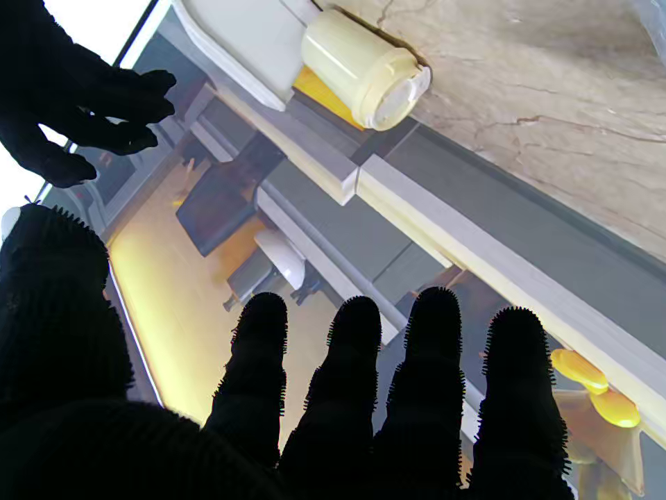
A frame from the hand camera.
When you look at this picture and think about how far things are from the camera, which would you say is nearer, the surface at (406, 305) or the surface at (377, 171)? The surface at (406, 305).
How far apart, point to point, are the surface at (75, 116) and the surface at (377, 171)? 43.5cm.
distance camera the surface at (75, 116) 28.2cm.
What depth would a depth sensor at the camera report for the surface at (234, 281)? 67.3cm.
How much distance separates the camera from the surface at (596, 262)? 44.9cm.
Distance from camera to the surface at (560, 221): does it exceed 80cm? No.
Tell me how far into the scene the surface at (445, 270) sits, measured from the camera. 51.4cm.
